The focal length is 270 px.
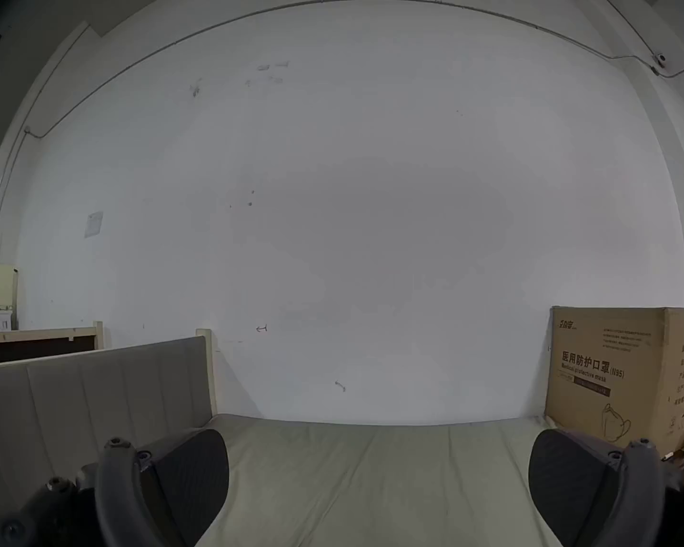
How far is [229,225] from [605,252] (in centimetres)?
181.9

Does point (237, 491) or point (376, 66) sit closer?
point (237, 491)

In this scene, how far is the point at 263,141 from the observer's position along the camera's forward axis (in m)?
1.215

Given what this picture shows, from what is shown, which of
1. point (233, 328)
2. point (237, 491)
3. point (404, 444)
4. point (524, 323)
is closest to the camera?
point (237, 491)

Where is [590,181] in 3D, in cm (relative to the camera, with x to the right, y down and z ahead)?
(125.7, -54.1, 95.5)

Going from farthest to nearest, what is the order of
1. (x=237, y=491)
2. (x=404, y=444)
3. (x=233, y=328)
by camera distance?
(x=233, y=328) → (x=404, y=444) → (x=237, y=491)

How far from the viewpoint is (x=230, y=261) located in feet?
3.786

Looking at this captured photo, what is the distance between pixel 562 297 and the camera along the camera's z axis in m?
0.924

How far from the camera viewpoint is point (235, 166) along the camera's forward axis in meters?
1.219

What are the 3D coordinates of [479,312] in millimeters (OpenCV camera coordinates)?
(546, 148, 977)

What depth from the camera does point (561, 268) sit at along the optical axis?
94.0 cm

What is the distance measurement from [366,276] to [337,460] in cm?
67.5

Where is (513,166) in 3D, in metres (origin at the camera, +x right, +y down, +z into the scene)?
(0.767, -0.522, 1.027)

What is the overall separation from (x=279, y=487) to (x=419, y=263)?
35.65 inches

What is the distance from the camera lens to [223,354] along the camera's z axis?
43.58 inches

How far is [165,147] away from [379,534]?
78.11 inches

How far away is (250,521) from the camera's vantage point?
40.4cm

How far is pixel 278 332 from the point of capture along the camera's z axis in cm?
108.3

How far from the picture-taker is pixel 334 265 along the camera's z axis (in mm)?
1083

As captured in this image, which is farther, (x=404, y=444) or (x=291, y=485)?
(x=404, y=444)

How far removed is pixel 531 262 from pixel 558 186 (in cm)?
44.4

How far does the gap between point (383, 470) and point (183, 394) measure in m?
0.765

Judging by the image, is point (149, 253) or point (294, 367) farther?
point (149, 253)
